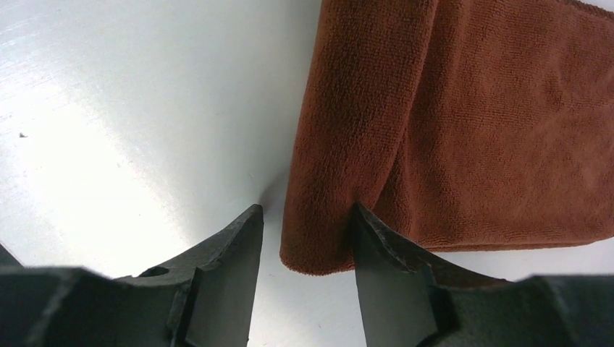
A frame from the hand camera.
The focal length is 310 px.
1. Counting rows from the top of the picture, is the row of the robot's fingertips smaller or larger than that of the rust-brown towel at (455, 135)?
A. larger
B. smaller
A
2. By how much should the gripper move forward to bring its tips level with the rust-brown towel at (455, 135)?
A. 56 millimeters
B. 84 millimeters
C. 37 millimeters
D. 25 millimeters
C
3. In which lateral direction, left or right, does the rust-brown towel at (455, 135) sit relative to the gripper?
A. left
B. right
B
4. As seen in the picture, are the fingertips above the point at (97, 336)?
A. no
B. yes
B
